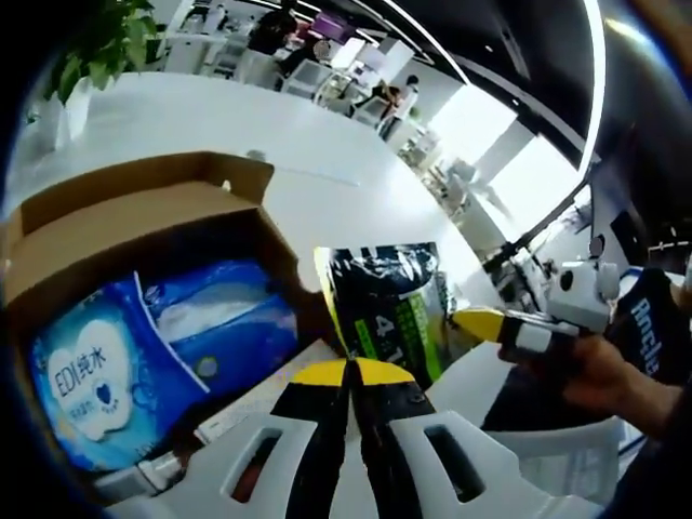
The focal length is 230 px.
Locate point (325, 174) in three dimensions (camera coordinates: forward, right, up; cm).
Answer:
(46.9, -6.0, 18.1)

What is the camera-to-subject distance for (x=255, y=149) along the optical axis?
1.266ft

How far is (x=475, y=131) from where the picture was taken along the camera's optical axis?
4.23 m

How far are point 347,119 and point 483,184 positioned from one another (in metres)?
4.09

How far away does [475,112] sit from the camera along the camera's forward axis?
4.13 meters

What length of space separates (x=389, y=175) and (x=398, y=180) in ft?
0.15

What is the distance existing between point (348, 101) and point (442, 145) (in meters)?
2.62

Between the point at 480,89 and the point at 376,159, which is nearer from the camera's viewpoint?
the point at 376,159

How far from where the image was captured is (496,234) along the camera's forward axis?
6.055 feet

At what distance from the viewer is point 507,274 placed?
1766mm

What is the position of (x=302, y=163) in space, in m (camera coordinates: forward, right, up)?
(0.446, -0.109, 0.200)

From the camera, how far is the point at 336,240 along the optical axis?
1.176 feet

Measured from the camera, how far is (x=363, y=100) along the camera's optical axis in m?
2.49

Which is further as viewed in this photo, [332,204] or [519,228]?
[519,228]

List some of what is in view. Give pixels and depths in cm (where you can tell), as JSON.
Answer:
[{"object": "green label", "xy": [407, 321], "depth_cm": 16.2}, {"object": "blue EDI wipes pack", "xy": [81, 378]}, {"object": "open cardboard shoe box", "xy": [130, 222]}]

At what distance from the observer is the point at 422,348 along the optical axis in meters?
0.16

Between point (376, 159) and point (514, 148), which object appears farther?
point (514, 148)

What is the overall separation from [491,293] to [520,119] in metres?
5.47
